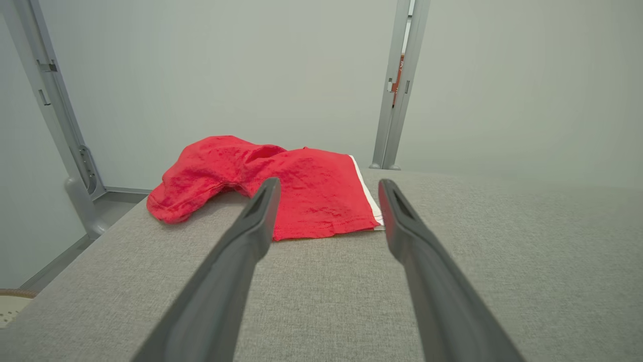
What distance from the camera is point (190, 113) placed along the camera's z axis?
2.479 ft

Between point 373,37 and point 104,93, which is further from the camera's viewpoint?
point 104,93

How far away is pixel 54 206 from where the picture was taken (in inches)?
22.24

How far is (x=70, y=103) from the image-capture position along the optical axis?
75.1cm

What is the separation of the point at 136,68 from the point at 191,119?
20.0 centimetres

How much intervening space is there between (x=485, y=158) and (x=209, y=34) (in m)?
0.89

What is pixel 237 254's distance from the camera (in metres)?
0.07

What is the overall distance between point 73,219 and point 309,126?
683 millimetres

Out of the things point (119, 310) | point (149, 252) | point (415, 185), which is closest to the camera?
point (119, 310)

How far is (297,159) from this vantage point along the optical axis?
33.3 cm

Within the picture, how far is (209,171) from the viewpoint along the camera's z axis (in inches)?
12.90

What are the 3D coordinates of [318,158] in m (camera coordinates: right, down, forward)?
(-0.003, -0.021, 0.340)

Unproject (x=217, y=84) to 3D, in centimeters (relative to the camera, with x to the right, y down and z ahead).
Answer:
(-29.9, -26.1, 71.0)

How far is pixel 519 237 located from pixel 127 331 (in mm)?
435

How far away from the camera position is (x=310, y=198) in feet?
1.04

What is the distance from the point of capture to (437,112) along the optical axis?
2.359 ft

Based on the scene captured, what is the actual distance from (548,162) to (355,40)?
72.6 centimetres

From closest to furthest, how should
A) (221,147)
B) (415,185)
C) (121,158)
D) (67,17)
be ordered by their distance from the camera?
(221,147) < (415,185) < (67,17) < (121,158)

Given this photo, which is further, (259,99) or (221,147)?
(259,99)

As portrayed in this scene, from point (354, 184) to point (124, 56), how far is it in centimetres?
78.4

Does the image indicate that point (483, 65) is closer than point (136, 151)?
Yes

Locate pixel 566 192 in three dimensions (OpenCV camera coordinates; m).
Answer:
(0.458, 0.034, 0.442)

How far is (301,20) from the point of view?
0.63m
